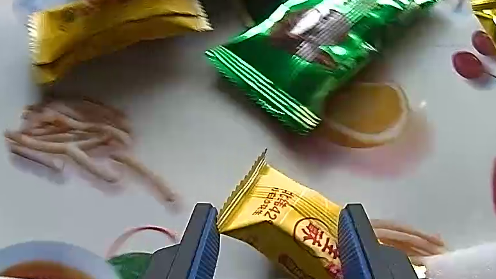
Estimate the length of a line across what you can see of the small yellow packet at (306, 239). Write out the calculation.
Real size ≈ 2.6 cm
Opposite edges: (285, 270), (333, 202)
Size in the image = √((333 − 285)² + (270 − 202)²) = 83 px
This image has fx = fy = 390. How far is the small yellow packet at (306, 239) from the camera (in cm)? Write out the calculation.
Depth = focal length × real size / size in the image = 390 × 2.6 / 83 = 12.2 cm
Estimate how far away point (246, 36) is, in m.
0.170
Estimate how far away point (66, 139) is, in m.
0.146
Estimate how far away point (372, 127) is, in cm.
16.9
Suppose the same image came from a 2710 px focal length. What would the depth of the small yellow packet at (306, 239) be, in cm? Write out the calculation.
Depth = focal length × real size / size in the image = 2710 × 2.6 / 83 = 84.9 cm
